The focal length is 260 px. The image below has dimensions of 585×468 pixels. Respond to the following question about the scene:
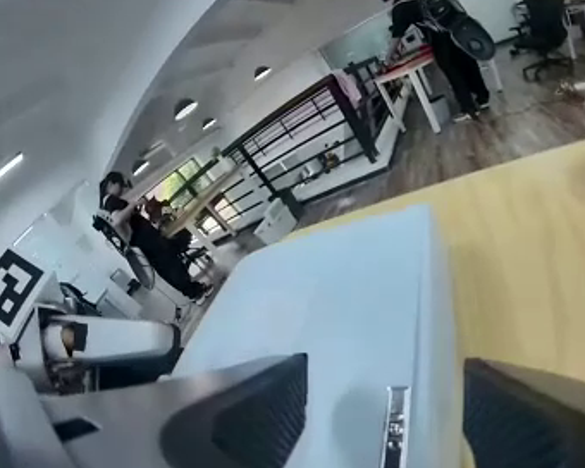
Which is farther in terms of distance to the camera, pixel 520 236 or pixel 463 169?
pixel 463 169

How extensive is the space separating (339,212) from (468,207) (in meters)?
2.038

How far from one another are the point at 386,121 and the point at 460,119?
1.273 m

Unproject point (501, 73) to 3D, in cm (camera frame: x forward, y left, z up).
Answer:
(259.3, -289.3, 248.9)

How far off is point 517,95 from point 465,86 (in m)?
0.679

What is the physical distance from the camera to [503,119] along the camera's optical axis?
1.636m

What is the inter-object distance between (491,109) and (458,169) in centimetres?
119.1

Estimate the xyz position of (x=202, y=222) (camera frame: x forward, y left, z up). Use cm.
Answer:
(463.4, 155.8, 18.7)

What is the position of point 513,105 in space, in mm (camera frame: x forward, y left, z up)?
(1694, -2003, 1280)

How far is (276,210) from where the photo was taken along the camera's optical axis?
8.307ft

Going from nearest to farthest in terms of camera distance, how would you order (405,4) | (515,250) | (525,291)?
(525,291), (515,250), (405,4)

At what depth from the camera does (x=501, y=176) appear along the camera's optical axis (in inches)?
8.46

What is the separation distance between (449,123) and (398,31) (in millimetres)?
1088

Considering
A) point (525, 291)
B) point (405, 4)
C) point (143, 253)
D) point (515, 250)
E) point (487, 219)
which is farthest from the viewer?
point (143, 253)

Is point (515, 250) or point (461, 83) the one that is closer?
point (515, 250)

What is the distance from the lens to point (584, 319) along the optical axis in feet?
0.281

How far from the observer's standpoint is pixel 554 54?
5.813ft

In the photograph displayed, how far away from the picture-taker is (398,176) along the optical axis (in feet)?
6.714

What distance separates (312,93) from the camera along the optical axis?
2.220m

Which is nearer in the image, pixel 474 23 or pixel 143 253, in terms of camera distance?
pixel 474 23

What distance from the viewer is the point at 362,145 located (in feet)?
7.846

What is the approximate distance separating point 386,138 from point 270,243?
68.84 inches

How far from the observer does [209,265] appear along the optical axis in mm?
3740
